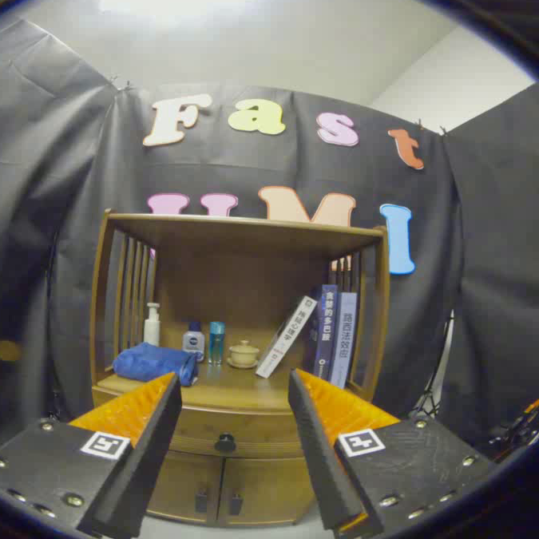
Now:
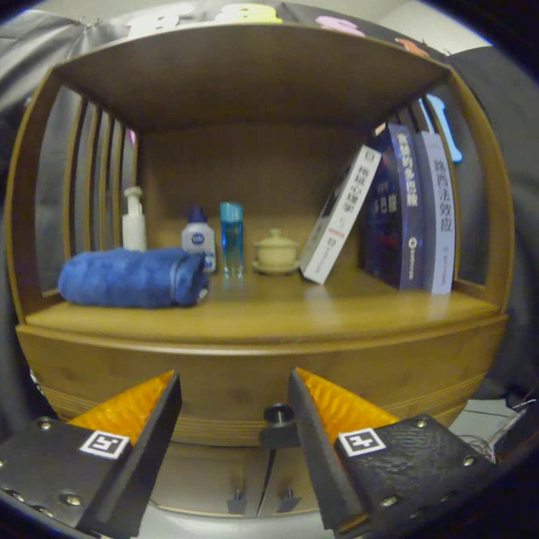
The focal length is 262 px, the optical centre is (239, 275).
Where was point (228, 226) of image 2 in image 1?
[214, 336]
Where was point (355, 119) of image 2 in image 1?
[316, 256]
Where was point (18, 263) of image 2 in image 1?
[95, 356]
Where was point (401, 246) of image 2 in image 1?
[315, 362]
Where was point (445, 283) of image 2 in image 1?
[338, 386]
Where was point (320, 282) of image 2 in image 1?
[266, 378]
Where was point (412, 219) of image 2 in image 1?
[323, 348]
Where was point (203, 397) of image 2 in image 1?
[187, 426]
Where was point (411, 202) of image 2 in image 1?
[325, 338]
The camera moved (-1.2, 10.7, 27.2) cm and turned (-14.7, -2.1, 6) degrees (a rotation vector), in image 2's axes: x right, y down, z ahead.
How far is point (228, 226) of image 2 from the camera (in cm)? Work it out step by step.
In image 1: (214, 336)
Lens distortion: too large to triangulate
Depth by eye ≈ 44.2 cm
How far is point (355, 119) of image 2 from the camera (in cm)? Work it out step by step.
In image 1: (316, 256)
Lens distortion: too large to triangulate
Depth by eye ≈ 41.5 cm
